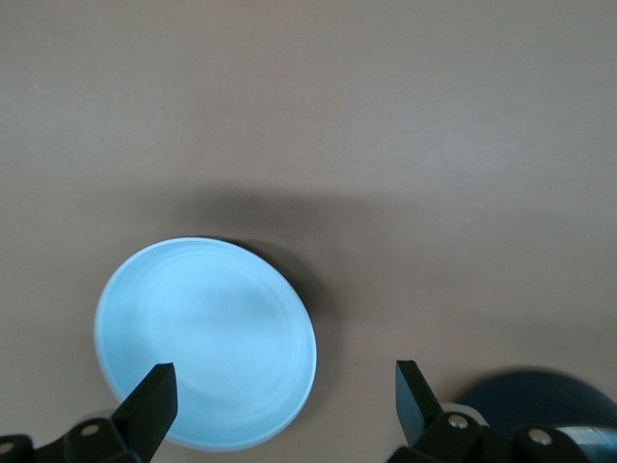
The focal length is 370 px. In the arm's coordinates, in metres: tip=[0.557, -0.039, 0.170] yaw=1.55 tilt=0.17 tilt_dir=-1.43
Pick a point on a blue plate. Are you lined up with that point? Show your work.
Blue plate: pixel (200, 304)
Where the gripper would land: (328, 275)
Gap right in the picture ~ -0.117 m
Gap up in the picture ~ -0.029 m
Picture right, in the arm's axes = (cos(yaw), sin(yaw)) = (cos(1.55), sin(1.55)) = (0.021, 1.000)
Picture up, in the arm's axes = (-sin(yaw), cos(yaw)) = (-1.000, 0.021)
Move = gap right * picture right + gap up * picture up = -0.117 * (0.021, 1.000) + (-0.029) * (-1.000, 0.021) = (0.027, -0.118) m
New position = tip + move = (0.557, -0.039) + (0.027, -0.118) = (0.584, -0.157) m
Length of the move = sqrt(0.027**2 + (-0.118)**2) = 0.121 m
Lined up (within 0.02 m)? 0.121 >= 0.02, so no
